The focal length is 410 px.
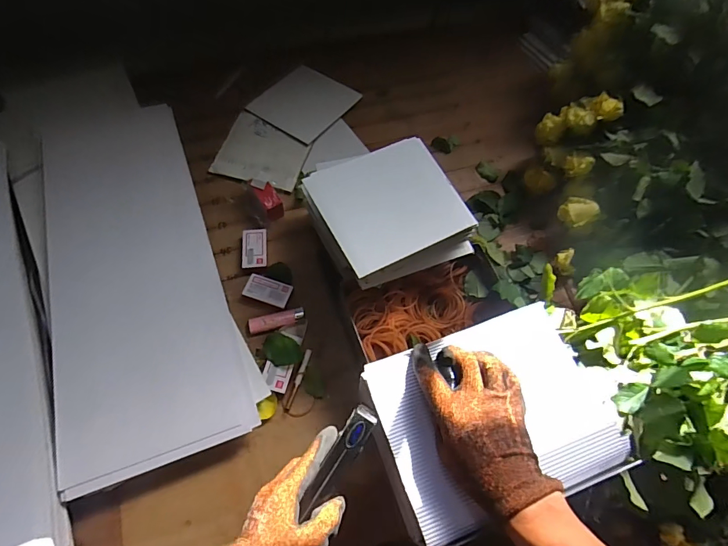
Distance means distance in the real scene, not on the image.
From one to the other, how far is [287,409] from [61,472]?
0.878ft

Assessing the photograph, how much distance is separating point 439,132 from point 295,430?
1.916 ft

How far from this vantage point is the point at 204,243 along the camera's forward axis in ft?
2.070

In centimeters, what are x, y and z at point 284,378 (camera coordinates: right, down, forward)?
(-10.8, 14.3, 55.8)

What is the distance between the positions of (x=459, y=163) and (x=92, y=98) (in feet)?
2.200

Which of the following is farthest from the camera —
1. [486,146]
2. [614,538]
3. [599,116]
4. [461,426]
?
[614,538]

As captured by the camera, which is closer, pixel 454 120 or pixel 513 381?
pixel 513 381

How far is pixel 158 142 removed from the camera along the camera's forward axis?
71.8 centimetres

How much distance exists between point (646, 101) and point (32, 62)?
1005 mm

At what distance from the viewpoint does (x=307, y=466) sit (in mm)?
400

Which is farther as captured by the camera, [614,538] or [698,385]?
[614,538]

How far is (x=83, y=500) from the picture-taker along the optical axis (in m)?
0.481

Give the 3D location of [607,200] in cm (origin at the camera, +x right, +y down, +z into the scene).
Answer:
(38.3, -11.4, 65.3)

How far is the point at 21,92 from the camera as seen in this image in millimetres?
692

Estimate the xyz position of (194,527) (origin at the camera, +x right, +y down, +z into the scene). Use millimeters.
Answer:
(-205, 306, 494)

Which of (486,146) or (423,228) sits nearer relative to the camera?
(423,228)

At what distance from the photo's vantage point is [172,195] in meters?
0.667

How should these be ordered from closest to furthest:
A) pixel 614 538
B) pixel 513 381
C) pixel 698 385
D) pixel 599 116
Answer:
pixel 513 381
pixel 698 385
pixel 599 116
pixel 614 538

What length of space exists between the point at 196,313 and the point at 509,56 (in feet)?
2.883

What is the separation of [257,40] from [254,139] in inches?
8.81

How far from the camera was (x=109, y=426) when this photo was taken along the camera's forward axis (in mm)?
513

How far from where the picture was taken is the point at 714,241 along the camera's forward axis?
0.647 metres

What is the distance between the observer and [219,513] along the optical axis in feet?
1.663
